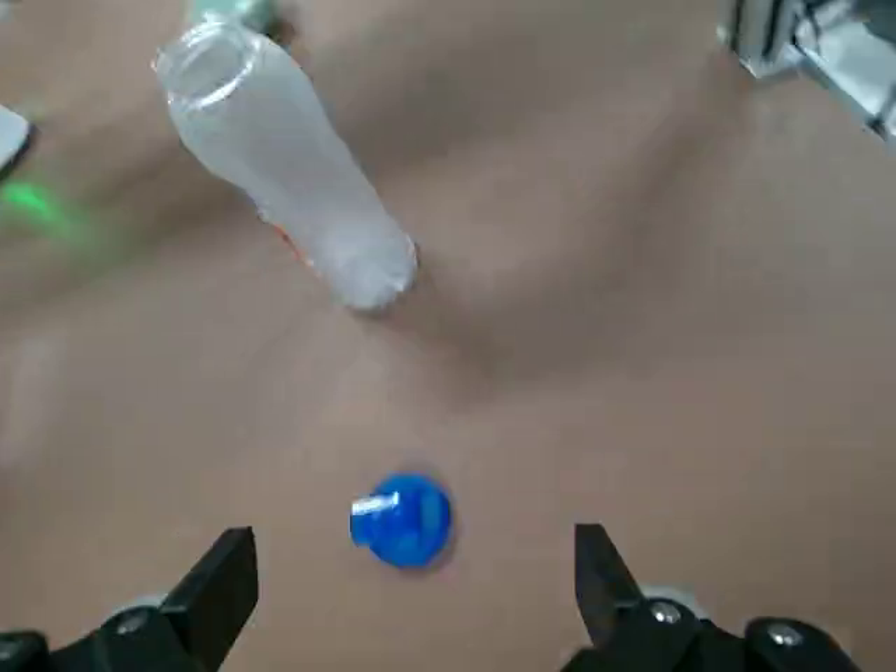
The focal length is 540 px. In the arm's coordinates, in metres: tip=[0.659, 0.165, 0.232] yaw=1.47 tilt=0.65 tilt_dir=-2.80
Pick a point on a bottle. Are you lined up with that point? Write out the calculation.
Bottle: pixel (244, 105)
Going straight down, the gripper lands at: (546, 571)
Gap right in the image ≈ -0.098 m
Gap up in the image ≈ 0.208 m
Image right, in the arm's axes = (cos(yaw), sin(yaw)) = (cos(1.47), sin(1.47)) = (0.101, 0.995)
Image up, in the arm's axes = (-sin(yaw), cos(yaw)) = (-0.995, 0.101)
Move = gap right * image right + gap up * image up = -0.098 * (0.101, 0.995) + 0.208 * (-0.995, 0.101) = (-0.217, -0.077) m
Goal = tip + move = (0.659, 0.165) + (-0.217, -0.077) = (0.442, 0.088) m
Distance to move = sqrt((-0.217)^2 + (-0.077)^2) = 0.230 m
Lined up (within 0.02 m)? 0.230 >= 0.02, so no
